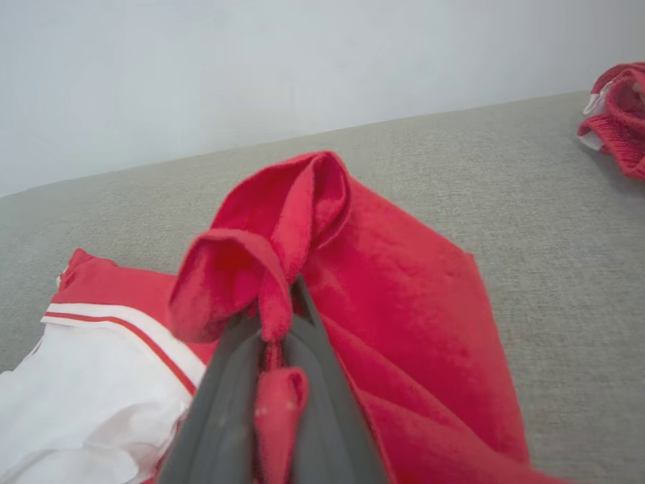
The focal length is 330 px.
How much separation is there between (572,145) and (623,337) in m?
0.174

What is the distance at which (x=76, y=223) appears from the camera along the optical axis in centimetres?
34.4

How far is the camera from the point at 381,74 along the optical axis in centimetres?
49.6

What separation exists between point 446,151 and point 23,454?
1.175 feet

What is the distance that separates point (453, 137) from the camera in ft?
1.047

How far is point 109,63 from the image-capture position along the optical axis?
509 mm

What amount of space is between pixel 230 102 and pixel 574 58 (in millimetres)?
479

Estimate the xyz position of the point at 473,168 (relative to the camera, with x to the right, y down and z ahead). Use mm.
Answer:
(115, -56, 273)

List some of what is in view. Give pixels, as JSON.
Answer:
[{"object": "red cloth", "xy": [285, 268]}]

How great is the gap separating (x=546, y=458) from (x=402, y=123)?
32.3 cm

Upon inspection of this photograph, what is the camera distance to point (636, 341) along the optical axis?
155 millimetres

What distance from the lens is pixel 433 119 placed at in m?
0.361

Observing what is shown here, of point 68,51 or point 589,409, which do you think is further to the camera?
point 68,51

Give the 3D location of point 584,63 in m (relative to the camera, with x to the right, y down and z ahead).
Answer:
(0.338, -0.230, 0.466)

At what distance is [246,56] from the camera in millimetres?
492

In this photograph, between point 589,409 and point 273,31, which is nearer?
point 589,409

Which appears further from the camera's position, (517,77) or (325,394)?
(517,77)

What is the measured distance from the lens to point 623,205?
0.216 meters
